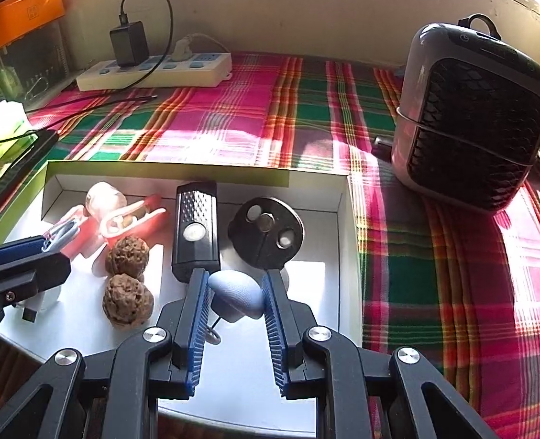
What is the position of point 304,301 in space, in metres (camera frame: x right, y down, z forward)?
(0.020, 0.046, 0.162)

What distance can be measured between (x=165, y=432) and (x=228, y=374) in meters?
0.046

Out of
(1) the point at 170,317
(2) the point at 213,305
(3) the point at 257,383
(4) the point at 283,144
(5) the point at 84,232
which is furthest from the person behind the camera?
(4) the point at 283,144

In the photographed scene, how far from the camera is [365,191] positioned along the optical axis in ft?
0.733

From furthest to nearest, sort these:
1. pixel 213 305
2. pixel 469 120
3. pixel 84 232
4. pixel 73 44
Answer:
1. pixel 73 44
2. pixel 84 232
3. pixel 469 120
4. pixel 213 305

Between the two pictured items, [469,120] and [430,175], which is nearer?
[469,120]

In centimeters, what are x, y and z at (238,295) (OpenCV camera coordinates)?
(-1.1, 2.8, 10.7)

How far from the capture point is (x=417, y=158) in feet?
0.631

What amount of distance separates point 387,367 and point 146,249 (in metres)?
0.144

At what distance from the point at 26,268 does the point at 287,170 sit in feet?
0.515

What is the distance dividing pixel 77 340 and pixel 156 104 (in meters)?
0.278

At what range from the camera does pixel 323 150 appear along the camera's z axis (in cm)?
25.4

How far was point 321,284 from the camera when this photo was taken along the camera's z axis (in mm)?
168

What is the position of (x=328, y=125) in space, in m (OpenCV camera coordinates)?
(0.062, -0.096, 0.288)

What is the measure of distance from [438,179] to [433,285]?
0.079m

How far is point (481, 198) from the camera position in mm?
184

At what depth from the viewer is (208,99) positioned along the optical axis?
0.324 m

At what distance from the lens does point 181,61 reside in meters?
0.359

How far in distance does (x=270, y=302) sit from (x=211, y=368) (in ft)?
0.218

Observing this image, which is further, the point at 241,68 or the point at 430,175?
the point at 241,68

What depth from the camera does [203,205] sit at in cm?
17.8

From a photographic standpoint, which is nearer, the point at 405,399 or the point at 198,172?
the point at 405,399

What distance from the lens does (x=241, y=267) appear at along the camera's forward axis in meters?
0.176
